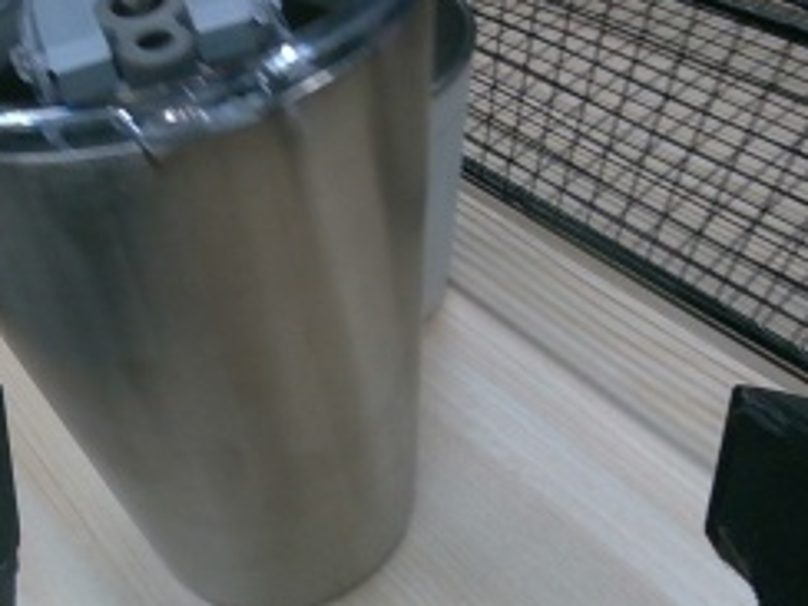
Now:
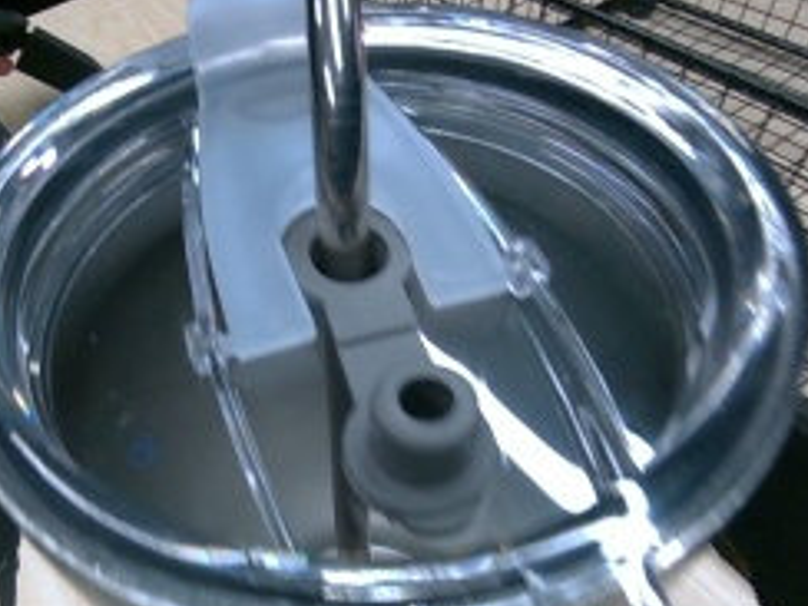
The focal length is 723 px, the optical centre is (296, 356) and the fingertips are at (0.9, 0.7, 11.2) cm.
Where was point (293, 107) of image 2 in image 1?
out of view
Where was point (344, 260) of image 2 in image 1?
[132, 2]
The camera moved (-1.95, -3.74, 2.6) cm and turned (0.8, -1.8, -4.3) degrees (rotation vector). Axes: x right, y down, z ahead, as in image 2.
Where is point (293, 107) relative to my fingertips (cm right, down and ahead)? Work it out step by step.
Match in image 1: out of view, so can't triangulate
Depth by eye ≈ 8.3 cm
Right of the camera = (x − centre x) × depth / focal length = (293 − 296) × 8.3 / 723 = 0.0 cm
Down from the camera = (y − centre y) × depth / focal length = (107 − 356) × 8.3 / 723 = -2.9 cm
From the fingertips = (right, down, depth) − fingertips = (0.0, -2.9, 8.3) − (0.9, 0.7, 11.2) = (-0.9, -3.6, -2.9) cm
Between the fingers? no
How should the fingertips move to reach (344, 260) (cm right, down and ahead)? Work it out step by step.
Match in image 1: (132, 2)
Lens distortion: small
With the camera's turn undone = (132, 2) rotated by (-0.8, 1.8, 4.3) degrees = (183, 6)
Shift in y = 6 − 260 = -254 px
Pixels from centre = 6 − 356 = -350 px
Depth = (focal length × move down − pixels from centre × move ahead) / shift = (723 × (-3.74) − (-350) × 2.6) / (-254) = (-2704.02 − (-910)) / (-254) = -1794.02 / (-254) = 7.1 cm
Right of the camera = (x − centre x) × depth / focal length = (344 − 296) × 7.1 / 723 = 0.5 cm
Down from the camera = (y − centre y) × depth / focal length = (260 − 356) × 7.1 / 723 = -0.9 cm
From the fingertips = (right, down, depth) − fingertips = (0.5, -0.9, 7.1) − (0.9, 0.7, 11.2) = (-0.4, -1.6, -4.1) cm
Between the fingers? no
